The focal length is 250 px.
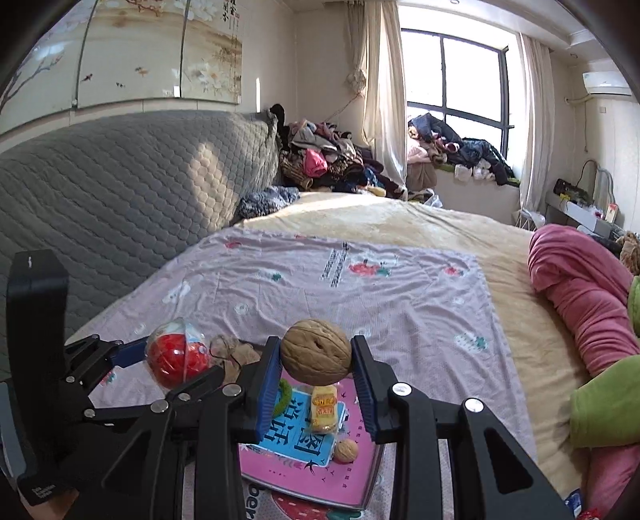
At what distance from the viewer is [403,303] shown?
1.783 ft

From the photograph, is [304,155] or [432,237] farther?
[304,155]

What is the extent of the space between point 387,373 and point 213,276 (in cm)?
65.5

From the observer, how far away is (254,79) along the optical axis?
4.571 ft

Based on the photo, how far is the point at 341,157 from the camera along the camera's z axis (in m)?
1.676

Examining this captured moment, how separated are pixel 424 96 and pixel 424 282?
9.908ft

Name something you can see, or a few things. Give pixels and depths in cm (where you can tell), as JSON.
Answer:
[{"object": "green ring", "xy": [285, 394]}, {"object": "small walnut", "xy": [345, 451], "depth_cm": 26.3}, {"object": "pink framed tray", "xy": [320, 476], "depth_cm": 25.2}, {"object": "yellow snack packet", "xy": [324, 408], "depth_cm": 32.3}]

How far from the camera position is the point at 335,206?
1.279 m

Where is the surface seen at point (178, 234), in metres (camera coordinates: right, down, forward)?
(-0.546, -0.178, 0.839)

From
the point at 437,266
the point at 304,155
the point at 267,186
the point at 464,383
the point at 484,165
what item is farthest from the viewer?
the point at 484,165

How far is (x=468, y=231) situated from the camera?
3.312ft

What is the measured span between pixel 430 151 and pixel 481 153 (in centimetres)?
60.6

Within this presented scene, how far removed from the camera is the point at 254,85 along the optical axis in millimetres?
1424

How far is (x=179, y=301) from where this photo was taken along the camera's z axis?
1.857 ft

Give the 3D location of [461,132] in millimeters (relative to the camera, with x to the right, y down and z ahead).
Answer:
(1830, -1876, 2307)

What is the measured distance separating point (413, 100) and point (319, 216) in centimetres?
259.5

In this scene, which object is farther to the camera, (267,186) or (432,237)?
(267,186)

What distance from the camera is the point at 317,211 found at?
120.5 centimetres
